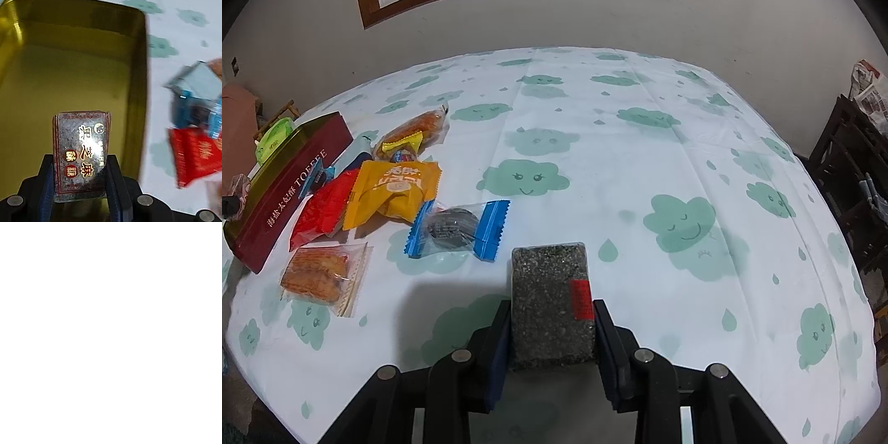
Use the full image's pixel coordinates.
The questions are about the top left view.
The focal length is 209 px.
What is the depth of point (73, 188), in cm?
11.3
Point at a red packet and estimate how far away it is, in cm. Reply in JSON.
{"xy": [213, 152], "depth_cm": 17.6}
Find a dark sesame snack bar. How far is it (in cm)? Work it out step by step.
Location: (82, 149)
Endpoints: (54, 156), (107, 156)
Span in the image = 107 - 54 = 53 px
Physical span ≈ 2.9 cm
Distance = focal length * physical span / span in the image = 209 * 2.9 / 53 = 11.4 cm
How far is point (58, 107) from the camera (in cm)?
21.6
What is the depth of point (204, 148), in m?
0.180
